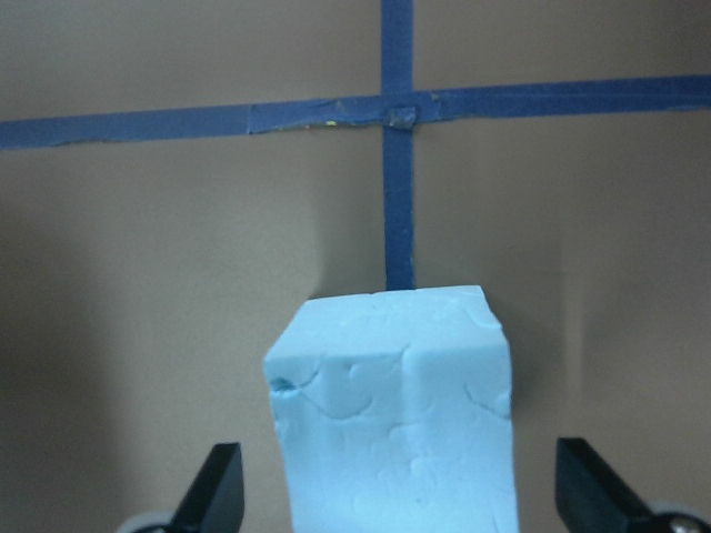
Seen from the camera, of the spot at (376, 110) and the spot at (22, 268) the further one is the spot at (22, 268).
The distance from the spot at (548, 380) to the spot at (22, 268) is 197 mm.
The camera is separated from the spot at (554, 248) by 170 mm.
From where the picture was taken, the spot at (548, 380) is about 179 mm away.
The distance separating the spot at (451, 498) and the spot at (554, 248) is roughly 87 mm.
